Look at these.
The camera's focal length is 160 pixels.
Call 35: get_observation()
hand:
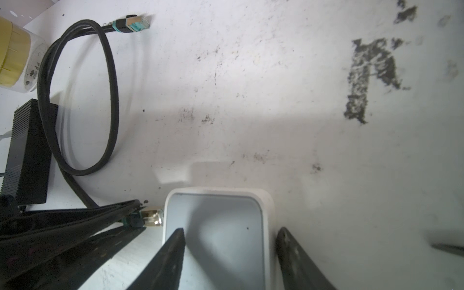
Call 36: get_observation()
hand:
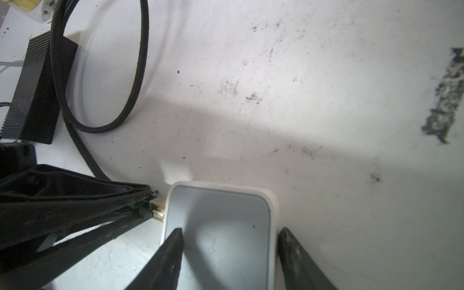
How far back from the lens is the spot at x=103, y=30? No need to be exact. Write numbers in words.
twenty-two centimetres
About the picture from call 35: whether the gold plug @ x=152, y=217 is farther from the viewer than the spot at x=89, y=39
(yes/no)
no
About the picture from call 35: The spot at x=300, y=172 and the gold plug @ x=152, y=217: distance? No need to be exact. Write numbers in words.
eleven centimetres
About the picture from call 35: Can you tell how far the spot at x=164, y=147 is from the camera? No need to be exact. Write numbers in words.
fifteen centimetres
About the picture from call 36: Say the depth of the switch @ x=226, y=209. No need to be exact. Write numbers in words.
nine centimetres
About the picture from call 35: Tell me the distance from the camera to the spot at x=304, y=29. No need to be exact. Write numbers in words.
eleven centimetres
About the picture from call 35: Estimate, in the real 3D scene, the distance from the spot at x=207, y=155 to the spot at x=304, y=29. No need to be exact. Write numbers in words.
eleven centimetres
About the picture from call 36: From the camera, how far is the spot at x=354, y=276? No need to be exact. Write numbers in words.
eight centimetres
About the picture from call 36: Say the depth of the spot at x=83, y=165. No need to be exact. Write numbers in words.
eighteen centimetres
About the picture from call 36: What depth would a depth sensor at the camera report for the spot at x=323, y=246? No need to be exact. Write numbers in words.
nine centimetres
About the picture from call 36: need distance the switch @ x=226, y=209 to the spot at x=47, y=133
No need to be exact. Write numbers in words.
twenty-seven centimetres
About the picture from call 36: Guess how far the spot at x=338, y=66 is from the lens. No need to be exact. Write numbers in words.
ten centimetres
